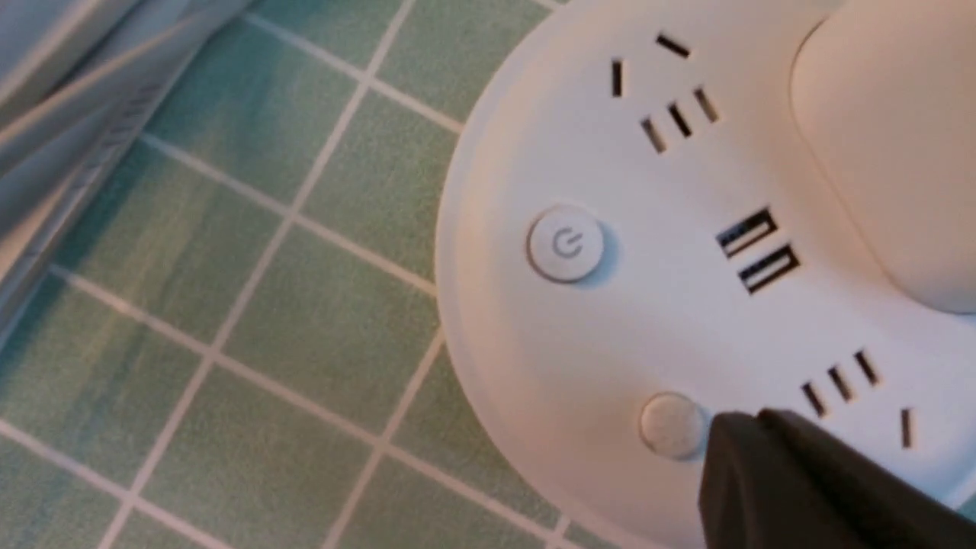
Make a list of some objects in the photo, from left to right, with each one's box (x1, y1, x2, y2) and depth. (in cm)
white plastic object: [0, 0, 250, 175], 15.1 cm
white plastic object: [0, 0, 213, 330], 16.4 cm
round white power strip: [436, 0, 976, 547], 14.1 cm
white plastic object: [528, 206, 604, 283], 13.9 cm
white plastic object: [639, 392, 708, 460], 13.8 cm
white plastic object: [793, 0, 976, 313], 11.4 cm

